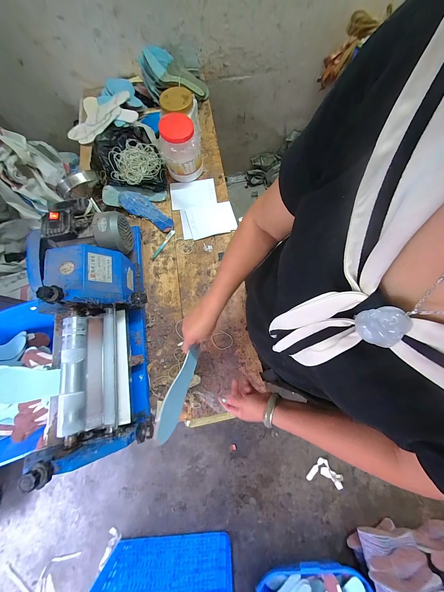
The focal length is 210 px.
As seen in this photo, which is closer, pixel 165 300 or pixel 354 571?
pixel 165 300

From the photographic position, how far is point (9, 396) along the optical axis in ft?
1.610

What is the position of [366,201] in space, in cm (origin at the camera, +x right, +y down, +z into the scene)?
(11.2, -7.5, 15.8)

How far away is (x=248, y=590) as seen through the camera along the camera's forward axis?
111.7 cm

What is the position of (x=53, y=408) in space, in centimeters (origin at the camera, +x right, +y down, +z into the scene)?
(-42.1, 27.8, 56.3)

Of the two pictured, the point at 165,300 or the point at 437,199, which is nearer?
the point at 437,199

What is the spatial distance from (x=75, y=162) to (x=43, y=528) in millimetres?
1981

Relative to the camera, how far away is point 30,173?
0.982 meters

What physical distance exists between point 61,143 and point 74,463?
62.04 inches

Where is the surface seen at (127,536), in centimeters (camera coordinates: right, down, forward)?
(-47.3, 120.4, 115.8)

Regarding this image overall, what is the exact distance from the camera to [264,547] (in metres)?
1.126

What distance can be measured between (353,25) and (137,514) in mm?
2382

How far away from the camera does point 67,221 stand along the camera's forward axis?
592 millimetres

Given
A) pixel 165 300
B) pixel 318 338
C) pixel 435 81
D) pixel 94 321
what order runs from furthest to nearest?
pixel 165 300
pixel 94 321
pixel 318 338
pixel 435 81

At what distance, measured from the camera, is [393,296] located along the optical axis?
0.174 metres

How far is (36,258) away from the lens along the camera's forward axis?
2.025ft

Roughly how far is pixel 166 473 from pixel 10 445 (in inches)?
29.05

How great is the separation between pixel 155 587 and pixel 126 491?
39.1cm

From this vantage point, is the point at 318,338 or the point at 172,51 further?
the point at 172,51

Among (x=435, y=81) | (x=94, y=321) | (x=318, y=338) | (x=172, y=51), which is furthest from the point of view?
(x=172, y=51)

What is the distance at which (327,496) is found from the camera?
1.164 metres

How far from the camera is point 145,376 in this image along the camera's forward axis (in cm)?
66.8

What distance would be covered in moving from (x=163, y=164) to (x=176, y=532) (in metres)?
1.759
